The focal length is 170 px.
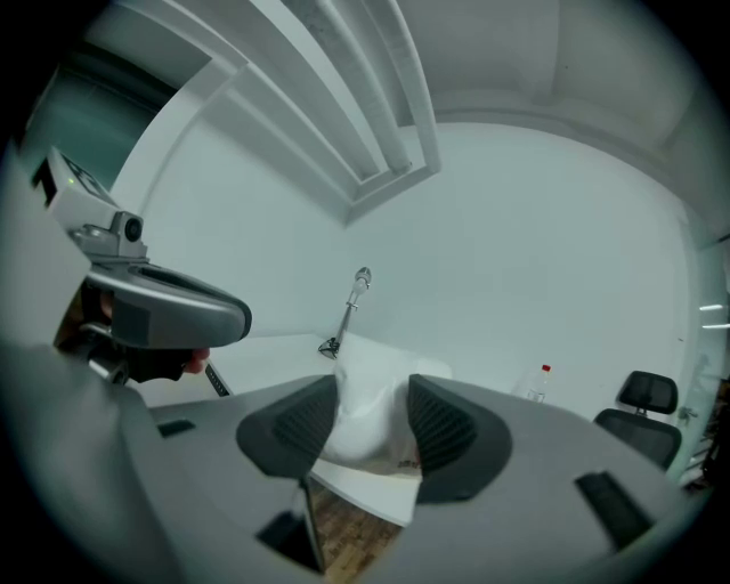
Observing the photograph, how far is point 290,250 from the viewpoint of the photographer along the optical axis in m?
0.784

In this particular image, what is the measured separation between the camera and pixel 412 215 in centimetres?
87.8

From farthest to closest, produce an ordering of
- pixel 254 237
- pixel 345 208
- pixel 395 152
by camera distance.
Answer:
pixel 345 208 > pixel 395 152 > pixel 254 237

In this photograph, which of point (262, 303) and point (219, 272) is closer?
point (219, 272)

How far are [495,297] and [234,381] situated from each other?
96.3 cm

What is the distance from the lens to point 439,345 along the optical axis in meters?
0.714

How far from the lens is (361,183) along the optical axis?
108.2 cm

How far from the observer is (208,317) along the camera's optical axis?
2.98 inches

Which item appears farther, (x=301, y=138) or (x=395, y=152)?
(x=395, y=152)

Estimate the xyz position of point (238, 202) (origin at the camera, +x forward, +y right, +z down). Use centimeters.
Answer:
(53.4, -50.3, -34.3)

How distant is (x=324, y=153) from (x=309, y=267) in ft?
2.147

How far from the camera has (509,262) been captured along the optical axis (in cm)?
63.4

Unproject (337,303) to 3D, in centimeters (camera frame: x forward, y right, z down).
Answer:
(98.8, -18.3, 7.8)

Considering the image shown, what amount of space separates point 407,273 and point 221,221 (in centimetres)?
82.7

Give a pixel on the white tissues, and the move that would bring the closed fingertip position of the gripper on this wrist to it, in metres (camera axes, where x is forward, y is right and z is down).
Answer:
[362,398], offset (-0.001, 0.003, 0.021)

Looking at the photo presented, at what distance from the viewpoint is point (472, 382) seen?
0.623 meters

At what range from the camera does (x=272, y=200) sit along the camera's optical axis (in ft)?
2.120

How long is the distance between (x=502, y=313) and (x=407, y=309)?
0.423m
